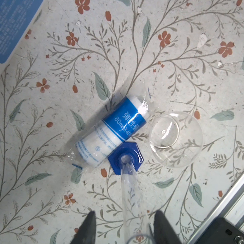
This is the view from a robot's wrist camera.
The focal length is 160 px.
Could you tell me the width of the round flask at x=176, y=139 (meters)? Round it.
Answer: 0.07 m
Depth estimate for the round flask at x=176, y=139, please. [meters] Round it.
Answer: 0.20 m
